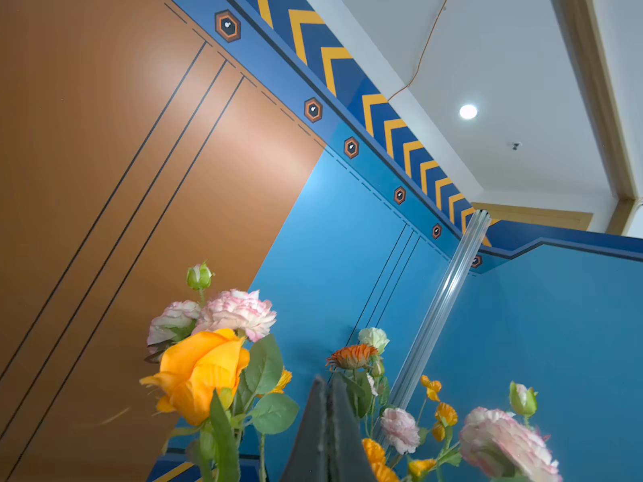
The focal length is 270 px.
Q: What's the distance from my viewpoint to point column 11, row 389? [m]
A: 0.427 m.
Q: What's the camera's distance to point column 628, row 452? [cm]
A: 49.1 cm.
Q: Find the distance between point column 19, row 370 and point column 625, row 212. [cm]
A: 292.7 cm.
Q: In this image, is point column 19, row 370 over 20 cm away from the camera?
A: Yes.
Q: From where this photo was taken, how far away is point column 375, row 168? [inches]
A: 26.4 in.
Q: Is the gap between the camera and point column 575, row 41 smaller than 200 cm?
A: Yes.
